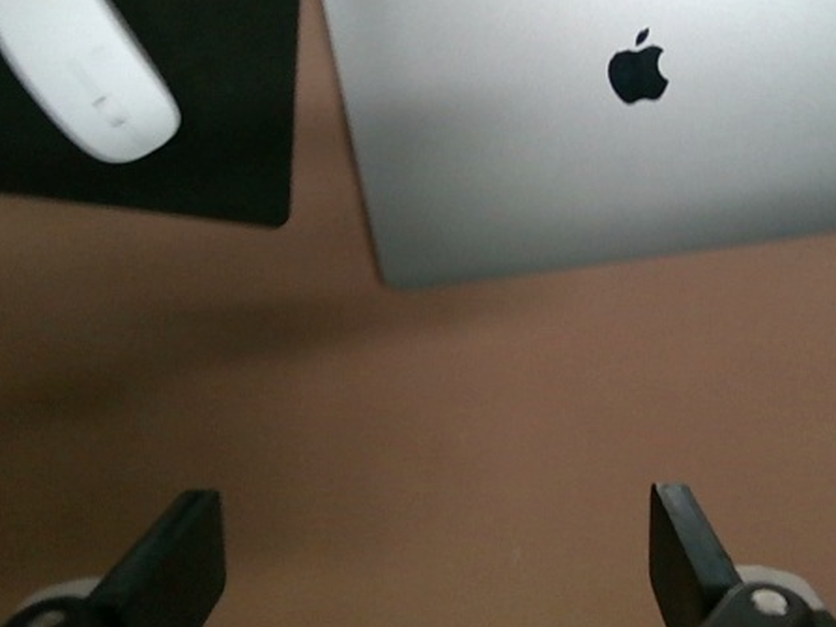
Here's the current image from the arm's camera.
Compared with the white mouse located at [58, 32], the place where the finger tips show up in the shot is lower.
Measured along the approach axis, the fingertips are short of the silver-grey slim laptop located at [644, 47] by 21.8 cm.
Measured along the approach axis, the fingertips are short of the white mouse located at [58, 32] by 20.2 cm.
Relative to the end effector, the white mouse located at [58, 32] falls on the left.
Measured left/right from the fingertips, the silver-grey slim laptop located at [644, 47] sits 9.0 cm right.
